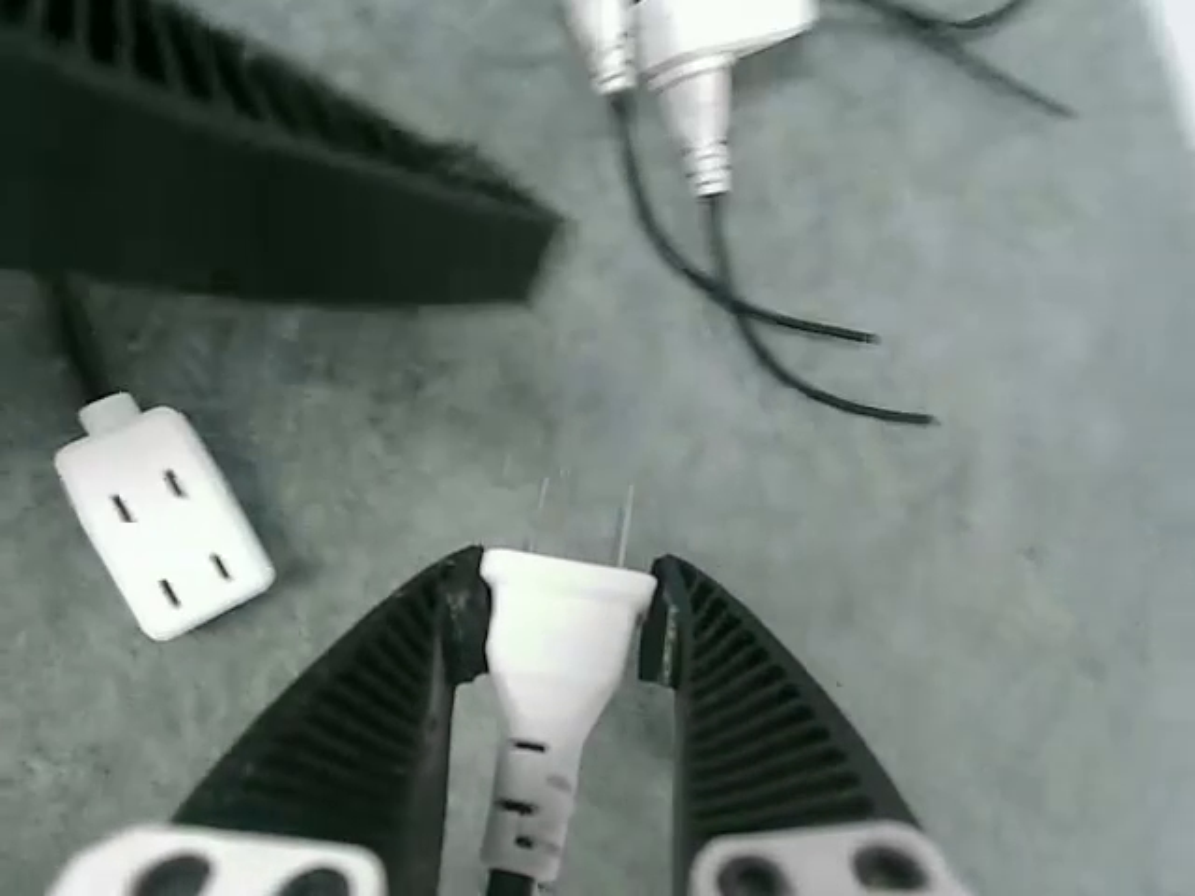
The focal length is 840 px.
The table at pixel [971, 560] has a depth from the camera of 31 cm.
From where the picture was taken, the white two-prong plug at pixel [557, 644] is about 12 cm away.
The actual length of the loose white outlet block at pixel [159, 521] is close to 6 cm.
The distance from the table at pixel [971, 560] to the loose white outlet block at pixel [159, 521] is 27 cm.
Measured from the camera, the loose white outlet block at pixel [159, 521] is 20 cm away.
